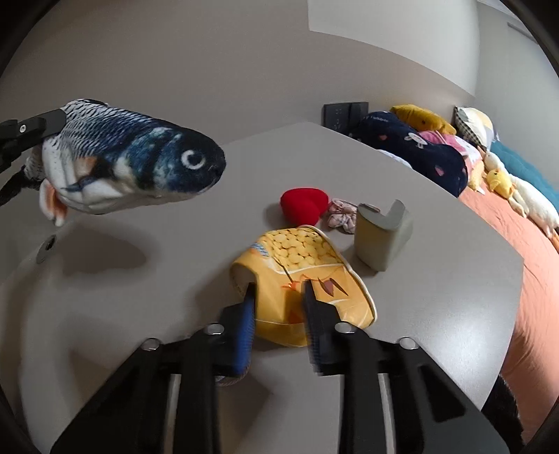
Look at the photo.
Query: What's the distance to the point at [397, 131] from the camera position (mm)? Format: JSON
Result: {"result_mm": 377}
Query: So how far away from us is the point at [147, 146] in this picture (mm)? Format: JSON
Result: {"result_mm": 87}
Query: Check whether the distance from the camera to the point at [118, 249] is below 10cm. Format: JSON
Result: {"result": false}
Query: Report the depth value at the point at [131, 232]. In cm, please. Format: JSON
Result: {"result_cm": 21.0}
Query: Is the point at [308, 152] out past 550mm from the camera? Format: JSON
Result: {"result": false}
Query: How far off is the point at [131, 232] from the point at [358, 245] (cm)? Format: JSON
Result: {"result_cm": 24.2}
